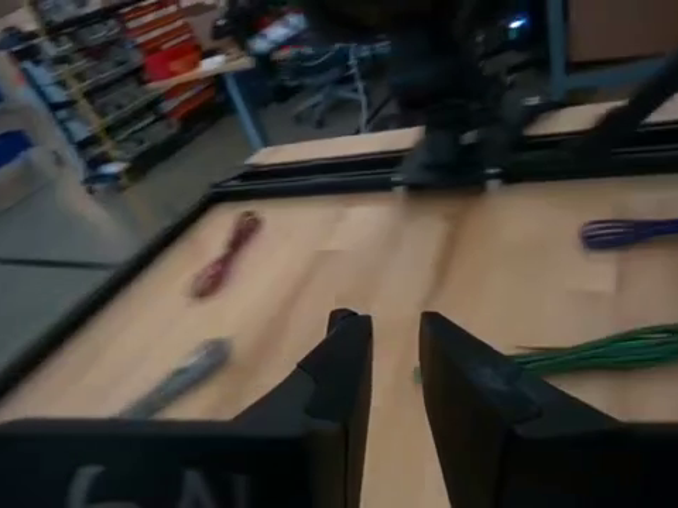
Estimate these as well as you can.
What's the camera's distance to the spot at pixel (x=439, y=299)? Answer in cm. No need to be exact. 37
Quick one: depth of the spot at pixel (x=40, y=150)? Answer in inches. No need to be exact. 188
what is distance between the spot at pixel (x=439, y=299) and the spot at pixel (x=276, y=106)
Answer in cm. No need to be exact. 418
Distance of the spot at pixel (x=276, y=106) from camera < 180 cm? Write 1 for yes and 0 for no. 0
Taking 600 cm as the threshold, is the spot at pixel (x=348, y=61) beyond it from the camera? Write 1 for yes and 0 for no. 0
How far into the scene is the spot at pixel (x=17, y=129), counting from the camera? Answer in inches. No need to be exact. 185
